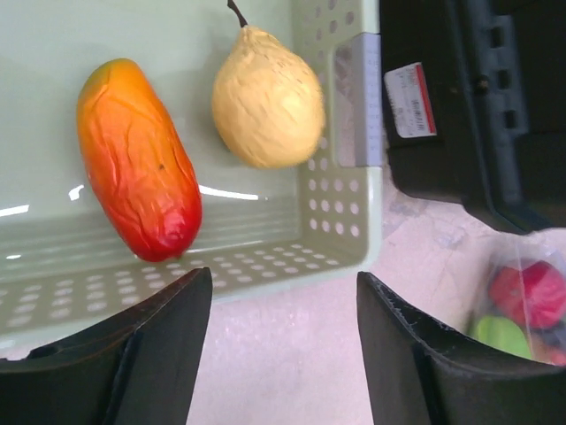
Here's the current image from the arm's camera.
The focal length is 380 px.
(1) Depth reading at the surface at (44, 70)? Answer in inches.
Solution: 8.8
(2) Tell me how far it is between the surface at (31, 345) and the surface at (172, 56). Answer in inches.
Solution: 7.2
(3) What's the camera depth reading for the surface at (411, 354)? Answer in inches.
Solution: 2.8
